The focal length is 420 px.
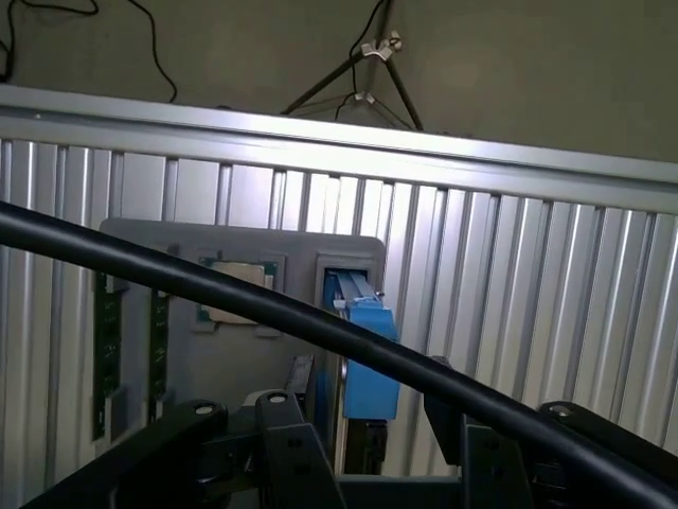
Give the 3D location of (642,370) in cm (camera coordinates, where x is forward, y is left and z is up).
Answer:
(32.4, -23.9, -8.8)

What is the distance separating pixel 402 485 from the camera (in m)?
0.081

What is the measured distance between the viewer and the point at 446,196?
0.311m

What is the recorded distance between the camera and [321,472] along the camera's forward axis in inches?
2.97

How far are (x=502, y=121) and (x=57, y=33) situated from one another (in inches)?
47.99

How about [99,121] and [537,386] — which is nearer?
[99,121]

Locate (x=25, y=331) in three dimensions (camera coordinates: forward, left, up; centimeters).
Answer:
(31.2, 23.7, -5.5)

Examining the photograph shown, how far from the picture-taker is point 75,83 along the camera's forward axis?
3.615 feet

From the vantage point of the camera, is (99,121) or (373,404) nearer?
(373,404)

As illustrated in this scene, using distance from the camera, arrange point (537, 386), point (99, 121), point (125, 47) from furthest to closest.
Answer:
1. point (125, 47)
2. point (537, 386)
3. point (99, 121)

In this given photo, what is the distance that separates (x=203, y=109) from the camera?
29.8cm

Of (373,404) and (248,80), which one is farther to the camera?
(248,80)

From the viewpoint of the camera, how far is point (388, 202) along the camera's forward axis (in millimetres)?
309

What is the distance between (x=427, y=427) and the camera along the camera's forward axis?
0.325 meters

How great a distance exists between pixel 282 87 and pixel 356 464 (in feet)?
3.648

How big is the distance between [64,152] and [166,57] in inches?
37.78

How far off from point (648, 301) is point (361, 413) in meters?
0.286

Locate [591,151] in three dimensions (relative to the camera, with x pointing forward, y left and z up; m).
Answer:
(1.169, -0.717, 0.306)

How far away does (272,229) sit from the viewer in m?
0.301

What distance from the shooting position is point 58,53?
3.586ft

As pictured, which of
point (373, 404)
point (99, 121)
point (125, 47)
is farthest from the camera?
point (125, 47)

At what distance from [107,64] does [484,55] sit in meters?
1.024

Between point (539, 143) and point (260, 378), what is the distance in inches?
44.72
